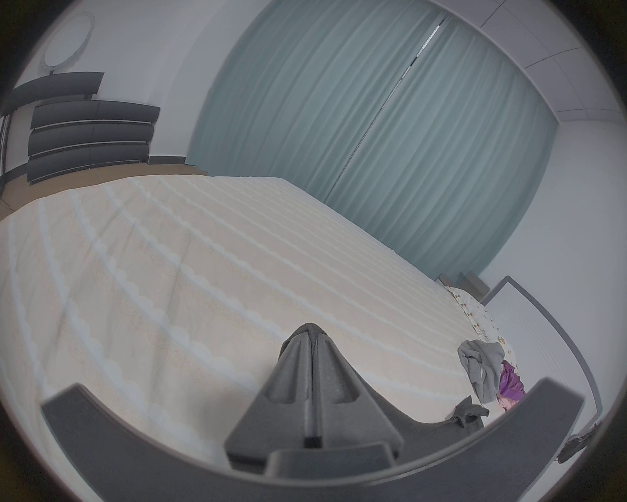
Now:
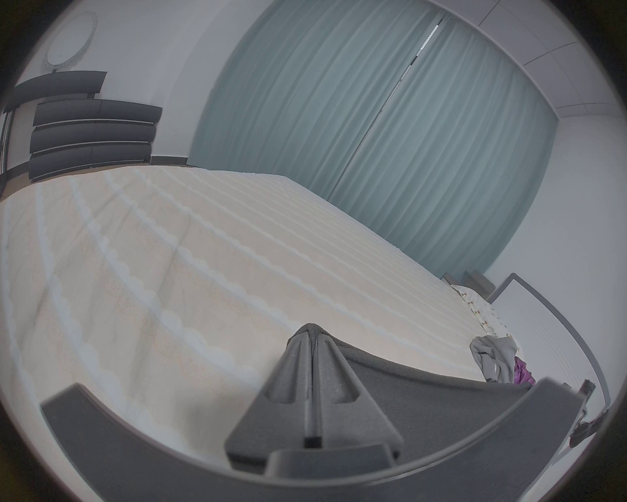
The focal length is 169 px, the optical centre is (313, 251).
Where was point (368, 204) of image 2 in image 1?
[365, 205]
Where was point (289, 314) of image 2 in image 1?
[281, 325]
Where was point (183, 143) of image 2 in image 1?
[181, 143]
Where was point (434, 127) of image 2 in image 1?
[432, 129]
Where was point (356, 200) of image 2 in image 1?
[353, 201]
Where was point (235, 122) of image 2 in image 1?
[233, 121]
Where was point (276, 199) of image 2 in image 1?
[272, 205]
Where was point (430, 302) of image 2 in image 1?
[421, 306]
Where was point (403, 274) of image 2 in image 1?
[396, 278]
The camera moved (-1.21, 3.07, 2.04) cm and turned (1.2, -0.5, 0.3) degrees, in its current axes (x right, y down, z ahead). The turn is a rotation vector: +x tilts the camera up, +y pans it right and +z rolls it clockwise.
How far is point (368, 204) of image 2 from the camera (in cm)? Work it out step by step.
Match in image 1: (365, 205)
Lens distortion: small
Without the rotation = (365, 205) rotated by (-1.2, 0.5, -0.3) degrees = (366, 208)
Parallax in y = 208 - 204 = 4 px, too small to triangulate
Estimated depth: about 129.9 cm
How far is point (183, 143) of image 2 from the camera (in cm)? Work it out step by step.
Match in image 1: (181, 143)
Lens distortion: too large to triangulate
Estimated depth: about 136.8 cm
